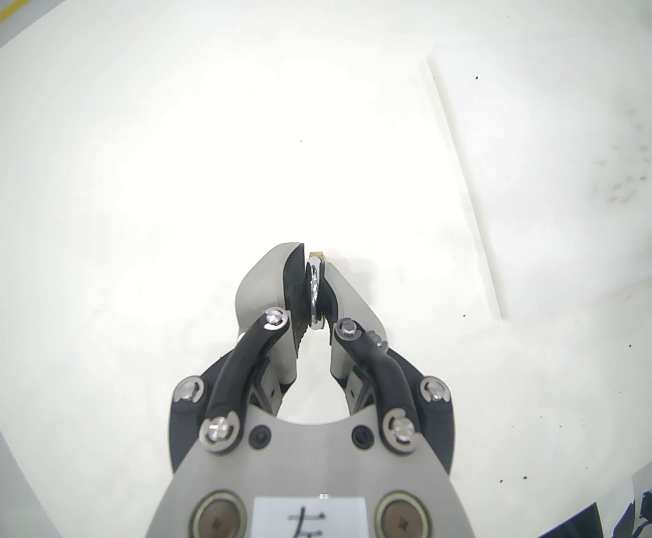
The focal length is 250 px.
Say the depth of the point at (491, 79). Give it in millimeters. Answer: About 163 millimeters.
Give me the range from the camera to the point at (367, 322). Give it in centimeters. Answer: Looks like 9.8 centimeters.
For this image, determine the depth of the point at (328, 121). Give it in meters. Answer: About 0.168 meters from the camera.
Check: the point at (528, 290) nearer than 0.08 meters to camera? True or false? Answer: false
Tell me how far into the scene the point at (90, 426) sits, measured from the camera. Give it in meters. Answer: Around 0.180 meters.
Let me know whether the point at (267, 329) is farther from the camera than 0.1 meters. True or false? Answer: false
